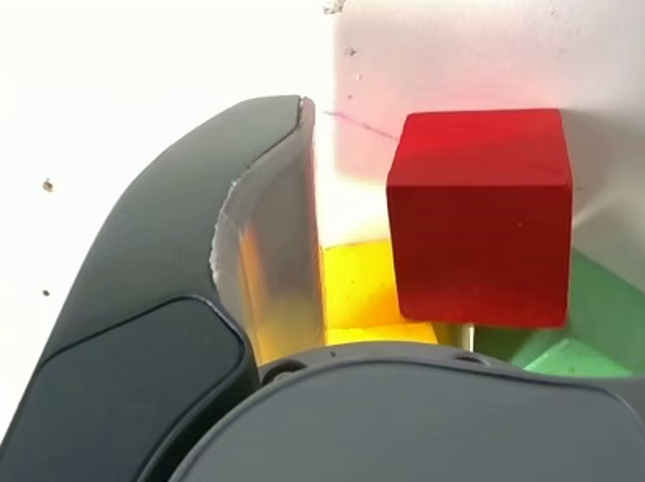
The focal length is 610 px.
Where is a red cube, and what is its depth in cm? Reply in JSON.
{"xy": [480, 214], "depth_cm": 13.4}
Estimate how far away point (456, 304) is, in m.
0.147
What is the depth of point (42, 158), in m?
0.219
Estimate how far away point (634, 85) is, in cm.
15.1
